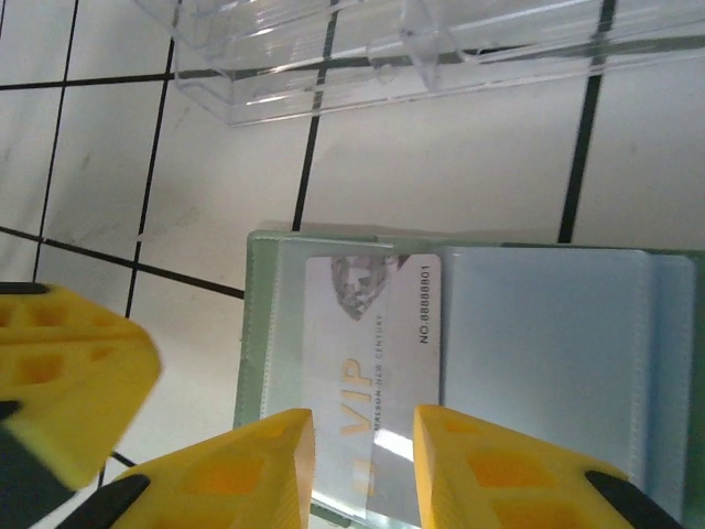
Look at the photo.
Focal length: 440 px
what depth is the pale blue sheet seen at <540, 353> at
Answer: From the lens, the pale blue sheet seen at <540, 353> is about 12.0 cm away.
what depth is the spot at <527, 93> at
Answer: From the lens, the spot at <527, 93> is about 13.8 cm away.
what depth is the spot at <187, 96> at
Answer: From the lens, the spot at <187, 96> is about 21.6 cm away.
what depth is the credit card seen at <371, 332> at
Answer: From the lens, the credit card seen at <371, 332> is about 15.1 cm away.
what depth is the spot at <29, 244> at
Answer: From the lens, the spot at <29, 244> is about 28.2 cm away.
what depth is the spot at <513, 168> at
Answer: From the lens, the spot at <513, 168> is about 13.9 cm away.
